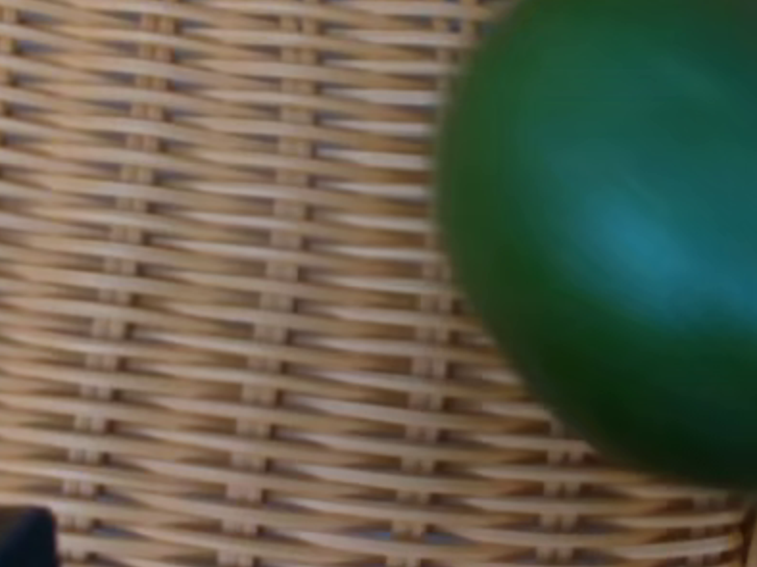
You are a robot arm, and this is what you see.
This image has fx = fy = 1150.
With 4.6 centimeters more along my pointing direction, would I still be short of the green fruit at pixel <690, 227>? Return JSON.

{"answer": false}

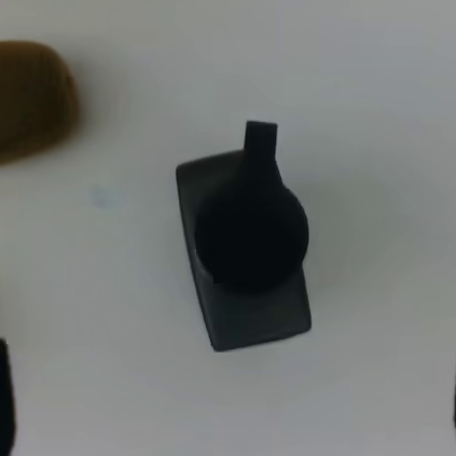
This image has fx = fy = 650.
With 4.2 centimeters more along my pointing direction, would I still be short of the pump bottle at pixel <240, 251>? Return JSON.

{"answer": true}

